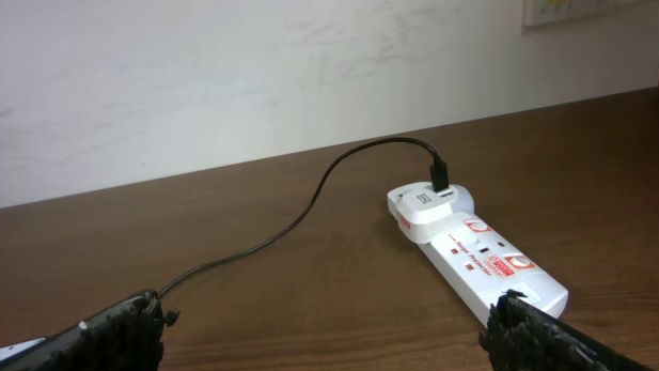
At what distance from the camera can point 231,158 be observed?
63.8cm

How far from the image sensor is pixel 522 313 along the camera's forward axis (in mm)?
81

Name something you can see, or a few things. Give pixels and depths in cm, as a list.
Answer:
- charger (432,200): 32.9 cm
- socket (477,253): 30.1 cm

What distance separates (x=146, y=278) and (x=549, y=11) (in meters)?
0.684

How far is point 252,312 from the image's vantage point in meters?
0.327

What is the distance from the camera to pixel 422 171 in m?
0.494

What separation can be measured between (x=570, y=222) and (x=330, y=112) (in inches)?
15.26

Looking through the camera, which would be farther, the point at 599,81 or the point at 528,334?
the point at 599,81

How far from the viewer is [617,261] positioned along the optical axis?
0.300 metres

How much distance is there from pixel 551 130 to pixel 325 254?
414 mm

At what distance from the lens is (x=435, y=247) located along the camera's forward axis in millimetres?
320

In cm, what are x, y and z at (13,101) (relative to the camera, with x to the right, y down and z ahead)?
(-52.7, -14.1, 57.3)

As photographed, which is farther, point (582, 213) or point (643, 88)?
point (643, 88)

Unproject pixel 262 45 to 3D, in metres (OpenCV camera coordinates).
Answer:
(-0.107, -0.222, 0.547)

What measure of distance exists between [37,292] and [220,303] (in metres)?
0.255

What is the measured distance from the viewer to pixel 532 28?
549 millimetres

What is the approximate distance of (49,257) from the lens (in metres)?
0.483

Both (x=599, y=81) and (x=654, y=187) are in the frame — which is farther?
(x=599, y=81)
